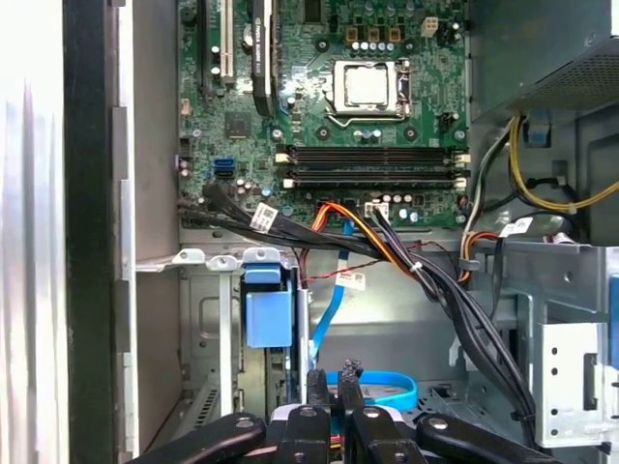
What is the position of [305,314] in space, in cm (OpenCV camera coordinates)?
(-0.1, 3.9, 19.3)

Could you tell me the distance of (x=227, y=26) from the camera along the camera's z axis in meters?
0.306

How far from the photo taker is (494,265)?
265 millimetres

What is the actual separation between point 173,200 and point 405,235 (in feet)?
0.642

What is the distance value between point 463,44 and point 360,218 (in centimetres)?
18.9

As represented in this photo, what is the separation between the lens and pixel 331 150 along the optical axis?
315 mm

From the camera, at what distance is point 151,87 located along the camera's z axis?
25.7 centimetres

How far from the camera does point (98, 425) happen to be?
0.528ft

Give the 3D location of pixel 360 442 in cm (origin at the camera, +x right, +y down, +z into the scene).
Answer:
(1.3, 5.2, 9.7)

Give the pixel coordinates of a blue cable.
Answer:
[404, 398]

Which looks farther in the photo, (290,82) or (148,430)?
(290,82)

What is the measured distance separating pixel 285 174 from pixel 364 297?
0.130 meters

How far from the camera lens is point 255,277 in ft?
0.580

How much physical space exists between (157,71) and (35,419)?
31.2 cm

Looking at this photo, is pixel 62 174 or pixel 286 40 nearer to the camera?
pixel 62 174

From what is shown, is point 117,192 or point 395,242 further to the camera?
point 395,242

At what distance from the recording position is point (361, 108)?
1.046ft

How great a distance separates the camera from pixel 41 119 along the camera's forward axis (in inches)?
12.85
